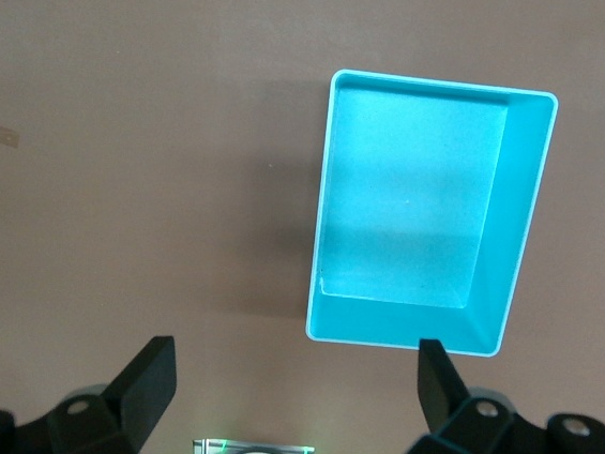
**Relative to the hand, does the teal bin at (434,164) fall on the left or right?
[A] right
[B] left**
[A] right

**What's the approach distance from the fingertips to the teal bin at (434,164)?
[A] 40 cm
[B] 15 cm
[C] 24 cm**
[A] 40 cm

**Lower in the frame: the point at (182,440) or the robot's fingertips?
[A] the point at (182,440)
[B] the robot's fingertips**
[A] the point at (182,440)

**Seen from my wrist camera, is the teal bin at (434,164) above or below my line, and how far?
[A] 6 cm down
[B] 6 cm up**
[B] 6 cm up

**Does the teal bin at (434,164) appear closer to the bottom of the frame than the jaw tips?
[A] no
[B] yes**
[A] no

